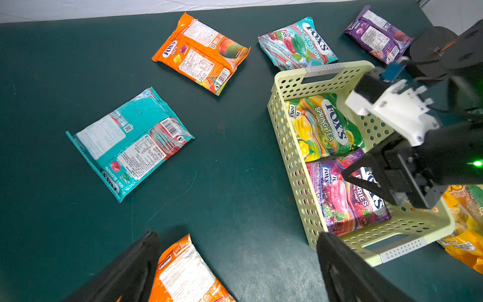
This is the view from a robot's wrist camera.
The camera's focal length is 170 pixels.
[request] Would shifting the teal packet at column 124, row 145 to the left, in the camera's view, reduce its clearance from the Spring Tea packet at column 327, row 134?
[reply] no
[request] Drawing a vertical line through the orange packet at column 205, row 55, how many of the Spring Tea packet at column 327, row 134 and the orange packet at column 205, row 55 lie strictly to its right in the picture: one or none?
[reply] one
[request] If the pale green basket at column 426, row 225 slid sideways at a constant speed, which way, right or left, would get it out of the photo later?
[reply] left
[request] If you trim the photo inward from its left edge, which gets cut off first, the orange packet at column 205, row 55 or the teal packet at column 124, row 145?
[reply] the teal packet
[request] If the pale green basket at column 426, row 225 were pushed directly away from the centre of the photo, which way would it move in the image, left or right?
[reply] right
